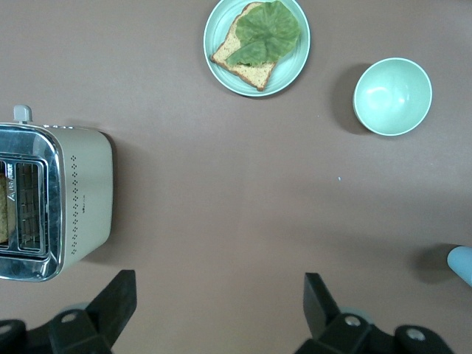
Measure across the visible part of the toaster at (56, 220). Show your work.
Actual span ≈ 24.3 cm
Edge pixels: (56, 125), (56, 274)
Span in the image = 274 − 125 = 149 px
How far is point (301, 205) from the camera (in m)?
0.593
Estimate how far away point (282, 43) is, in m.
0.520
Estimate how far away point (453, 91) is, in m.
0.546
